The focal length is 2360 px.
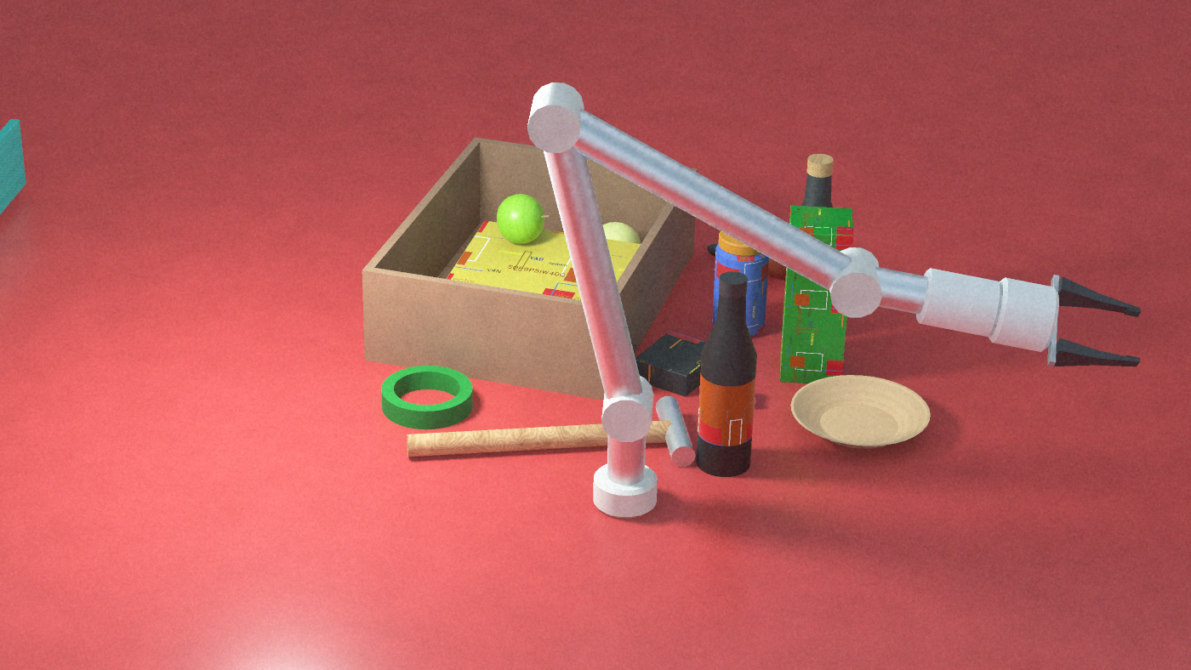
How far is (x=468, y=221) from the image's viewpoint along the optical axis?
3.078 meters

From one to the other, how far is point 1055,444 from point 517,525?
63.0 cm

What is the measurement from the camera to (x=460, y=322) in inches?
107.94

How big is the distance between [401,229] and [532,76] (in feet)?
2.595

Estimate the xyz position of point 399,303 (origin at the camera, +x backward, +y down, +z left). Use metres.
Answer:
(-2.754, -0.036, 0.228)

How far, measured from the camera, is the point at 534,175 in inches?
120.96

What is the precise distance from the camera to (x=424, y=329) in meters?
2.761

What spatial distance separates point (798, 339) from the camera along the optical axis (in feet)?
9.024

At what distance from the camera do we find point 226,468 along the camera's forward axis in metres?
2.589

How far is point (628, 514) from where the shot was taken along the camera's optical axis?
2512mm

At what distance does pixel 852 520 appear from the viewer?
8.278ft

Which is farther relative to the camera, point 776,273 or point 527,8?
point 527,8

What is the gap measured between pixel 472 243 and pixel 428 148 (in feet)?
1.461

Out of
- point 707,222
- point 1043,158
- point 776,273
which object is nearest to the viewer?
point 707,222

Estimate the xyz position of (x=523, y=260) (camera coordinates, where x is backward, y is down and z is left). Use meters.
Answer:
(-2.896, -0.091, 0.088)

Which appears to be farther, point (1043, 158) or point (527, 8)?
point (527, 8)

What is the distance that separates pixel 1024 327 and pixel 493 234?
808mm
